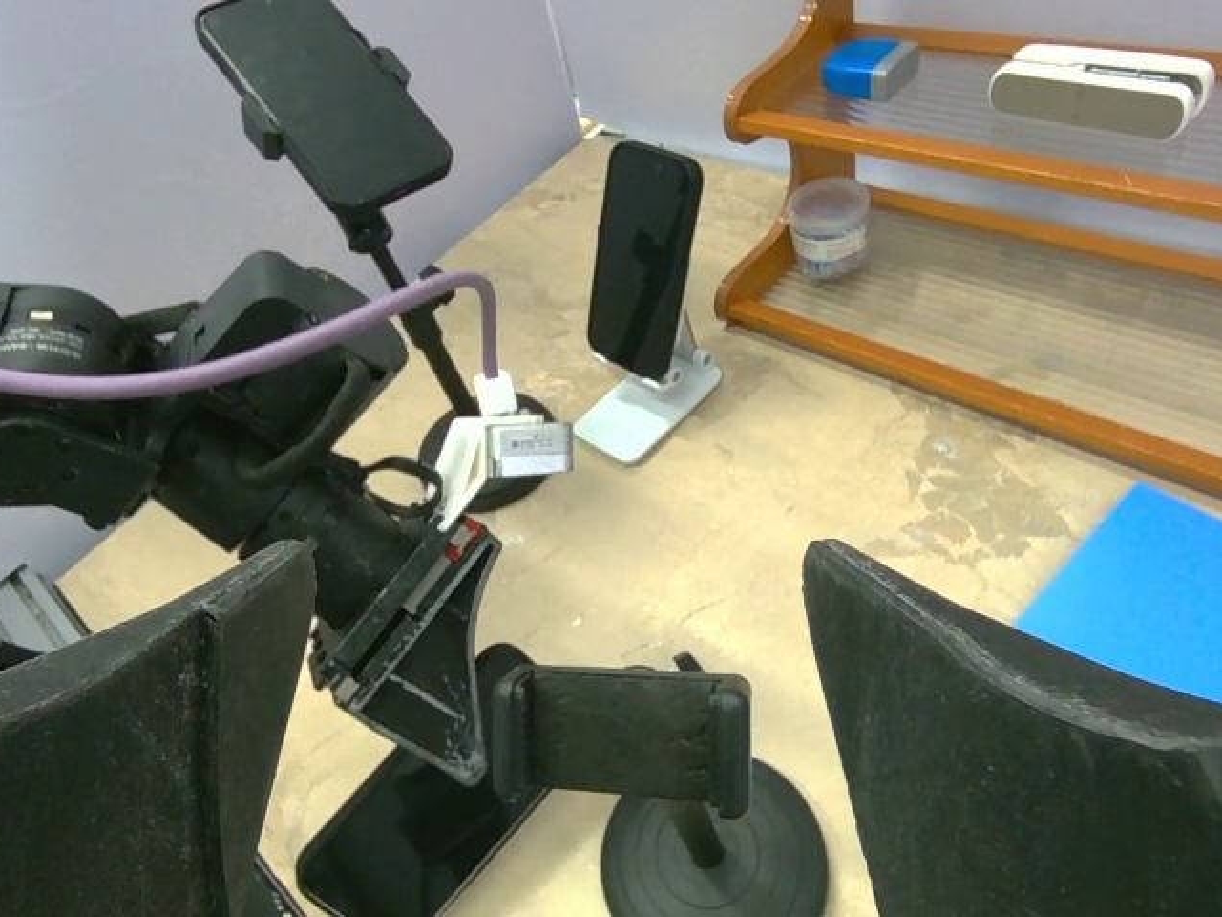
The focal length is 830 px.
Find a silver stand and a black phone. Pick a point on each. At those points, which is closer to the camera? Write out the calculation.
Silver stand: at (644, 409), depth ≈ 62.3 cm
Black phone: at (655, 176), depth ≈ 52.2 cm
Comparison: 52.2 < 62.3
Closer: black phone
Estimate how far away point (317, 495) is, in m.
0.351
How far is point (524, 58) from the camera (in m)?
0.876
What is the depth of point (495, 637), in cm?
53.8
